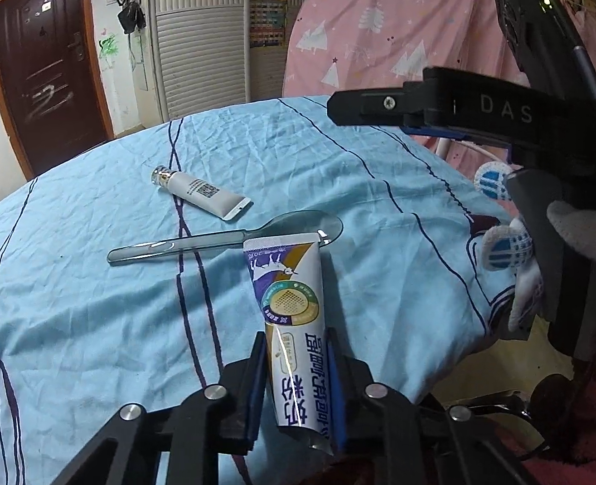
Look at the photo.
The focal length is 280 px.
So how far away from us is the point at (316, 214) in this picture? No need to be exact. Answer: 19 centimeters
Is the point at (227, 125) farther from the camera than the point at (220, 85)? Return a boolean. Answer: false
how far away is the point at (431, 80) from the camera in this shot
No need to be exact. Answer: 8 centimeters
How far back from the lens is the point at (346, 163)? No need to be exact. Answer: 25 centimeters
